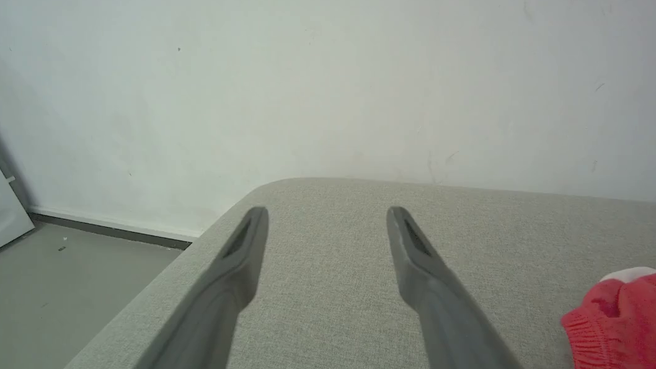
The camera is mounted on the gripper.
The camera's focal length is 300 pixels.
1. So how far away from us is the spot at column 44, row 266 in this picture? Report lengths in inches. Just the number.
41.2
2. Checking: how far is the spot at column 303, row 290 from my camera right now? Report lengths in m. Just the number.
0.280
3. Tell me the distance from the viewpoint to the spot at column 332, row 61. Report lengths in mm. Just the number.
562
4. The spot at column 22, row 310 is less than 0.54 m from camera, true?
nope
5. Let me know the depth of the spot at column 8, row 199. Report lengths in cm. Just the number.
113.9
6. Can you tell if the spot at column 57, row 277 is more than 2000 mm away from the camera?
nope
